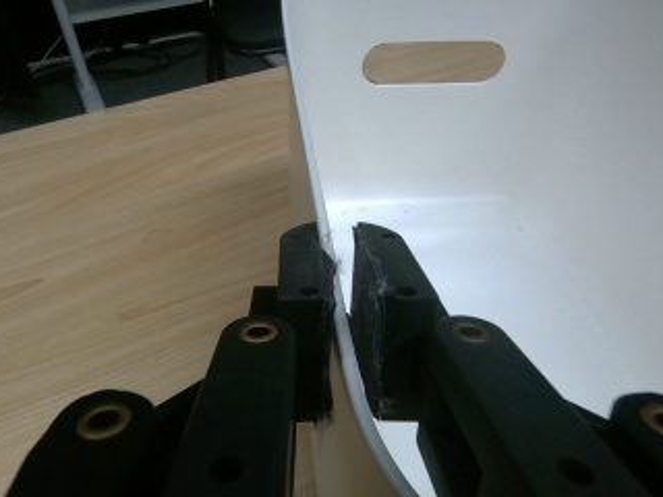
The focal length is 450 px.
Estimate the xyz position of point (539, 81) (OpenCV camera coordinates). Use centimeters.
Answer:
(12.5, -10.1, 28.1)

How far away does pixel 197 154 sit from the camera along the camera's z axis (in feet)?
1.20

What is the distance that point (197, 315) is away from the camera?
0.25 meters

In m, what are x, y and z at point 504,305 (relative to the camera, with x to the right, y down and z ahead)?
(0.097, 0.032, 0.262)

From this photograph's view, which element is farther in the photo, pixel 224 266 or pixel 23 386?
pixel 224 266

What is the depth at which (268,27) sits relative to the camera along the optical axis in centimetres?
104.6

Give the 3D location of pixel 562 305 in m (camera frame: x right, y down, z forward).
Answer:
(0.130, 0.032, 0.265)

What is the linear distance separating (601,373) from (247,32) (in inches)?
40.38

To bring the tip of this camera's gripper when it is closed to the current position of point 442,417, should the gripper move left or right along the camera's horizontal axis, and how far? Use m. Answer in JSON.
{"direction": "right", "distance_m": 0.017}

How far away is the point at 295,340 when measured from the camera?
0.07m

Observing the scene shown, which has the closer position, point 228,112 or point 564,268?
point 564,268

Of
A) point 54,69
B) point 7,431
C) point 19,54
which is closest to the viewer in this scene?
point 7,431

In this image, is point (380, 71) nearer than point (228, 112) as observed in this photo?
No

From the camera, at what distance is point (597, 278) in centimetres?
26.8

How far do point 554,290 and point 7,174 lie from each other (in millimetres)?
399

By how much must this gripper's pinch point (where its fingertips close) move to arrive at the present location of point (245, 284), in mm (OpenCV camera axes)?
(-53, 14, 156)

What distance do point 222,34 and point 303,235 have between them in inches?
42.01

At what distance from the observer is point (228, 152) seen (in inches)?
14.52

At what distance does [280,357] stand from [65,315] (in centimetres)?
23.2

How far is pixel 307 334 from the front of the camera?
7.9cm

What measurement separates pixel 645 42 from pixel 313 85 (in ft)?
0.56

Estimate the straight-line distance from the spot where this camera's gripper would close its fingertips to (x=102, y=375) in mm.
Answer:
171

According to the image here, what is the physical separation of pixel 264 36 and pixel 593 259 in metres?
0.95

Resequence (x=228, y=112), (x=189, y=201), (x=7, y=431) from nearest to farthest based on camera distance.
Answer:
(x=7, y=431), (x=189, y=201), (x=228, y=112)

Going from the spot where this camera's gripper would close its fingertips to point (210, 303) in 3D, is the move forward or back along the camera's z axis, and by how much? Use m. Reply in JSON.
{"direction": "forward", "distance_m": 0.145}

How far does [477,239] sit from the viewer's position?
0.30 m

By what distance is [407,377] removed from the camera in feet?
0.27
